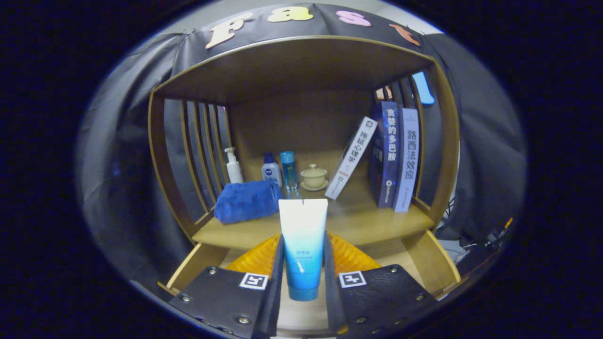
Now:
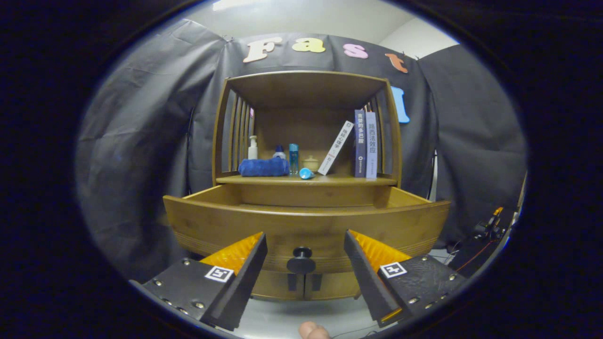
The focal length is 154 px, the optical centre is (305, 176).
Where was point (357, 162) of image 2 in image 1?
[383, 188]
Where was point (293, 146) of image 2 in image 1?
[286, 156]
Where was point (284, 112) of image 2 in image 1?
[268, 102]
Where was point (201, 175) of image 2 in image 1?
[188, 197]
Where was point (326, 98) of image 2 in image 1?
[327, 77]
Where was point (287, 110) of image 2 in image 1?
[271, 98]
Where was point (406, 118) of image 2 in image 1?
[431, 99]
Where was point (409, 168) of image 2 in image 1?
[434, 161]
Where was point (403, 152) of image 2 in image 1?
[429, 142]
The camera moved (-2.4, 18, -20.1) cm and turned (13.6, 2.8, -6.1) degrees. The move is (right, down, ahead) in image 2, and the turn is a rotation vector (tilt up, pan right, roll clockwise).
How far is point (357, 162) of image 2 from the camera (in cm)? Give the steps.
In image 1: (383, 188)
Lens distortion: too large to triangulate
Depth by eye ≈ 50.5 cm
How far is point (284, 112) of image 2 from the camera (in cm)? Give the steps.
In image 1: (268, 102)
Lens distortion: too large to triangulate
Depth by eye ≈ 72.5 cm
